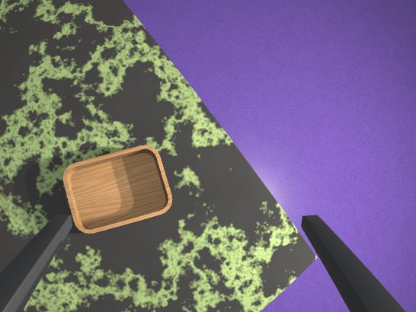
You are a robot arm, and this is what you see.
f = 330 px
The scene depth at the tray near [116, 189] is 40.3 centimeters.
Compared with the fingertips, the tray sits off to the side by 8.6 centimeters left.
